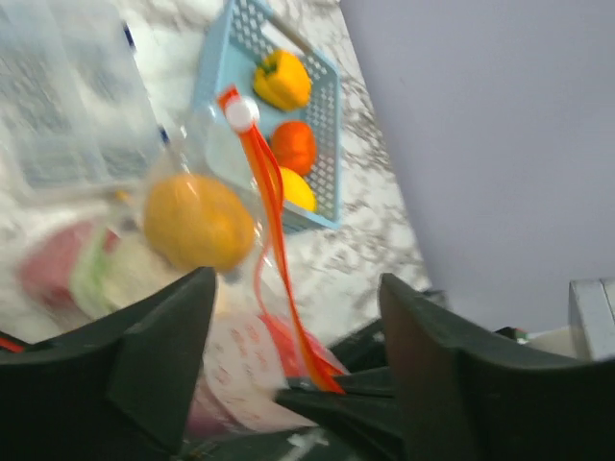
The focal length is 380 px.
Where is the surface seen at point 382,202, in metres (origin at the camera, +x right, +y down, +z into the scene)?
(0.152, -0.069, 0.786)

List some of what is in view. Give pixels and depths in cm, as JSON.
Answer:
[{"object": "white slider", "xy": [239, 114], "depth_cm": 17.2}]

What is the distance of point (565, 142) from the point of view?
26.51 inches

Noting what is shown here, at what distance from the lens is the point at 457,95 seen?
0.776 meters

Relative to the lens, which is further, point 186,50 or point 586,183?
point 586,183

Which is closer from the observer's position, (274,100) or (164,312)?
(164,312)

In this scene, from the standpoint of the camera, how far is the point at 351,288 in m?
0.630

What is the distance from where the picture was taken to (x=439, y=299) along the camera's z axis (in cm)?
83.9

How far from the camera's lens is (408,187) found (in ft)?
2.851

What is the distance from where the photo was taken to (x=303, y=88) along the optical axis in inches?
22.23

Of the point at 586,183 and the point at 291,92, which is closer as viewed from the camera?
the point at 291,92

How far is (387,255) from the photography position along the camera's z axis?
743 millimetres

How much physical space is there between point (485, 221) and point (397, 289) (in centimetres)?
73.8

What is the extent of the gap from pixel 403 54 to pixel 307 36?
23.6 centimetres

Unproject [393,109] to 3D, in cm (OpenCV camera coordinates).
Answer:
(19.3, -29.2, 86.7)

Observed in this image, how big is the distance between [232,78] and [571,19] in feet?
1.946

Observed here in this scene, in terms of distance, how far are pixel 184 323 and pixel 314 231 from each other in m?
0.491

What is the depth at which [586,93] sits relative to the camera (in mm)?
644
